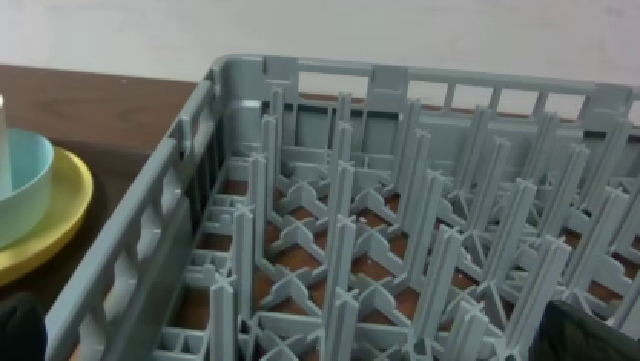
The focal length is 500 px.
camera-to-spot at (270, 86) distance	0.439 meters.
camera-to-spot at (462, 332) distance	0.225 meters.
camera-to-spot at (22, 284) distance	0.305 meters.
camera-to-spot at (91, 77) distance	0.603 meters.
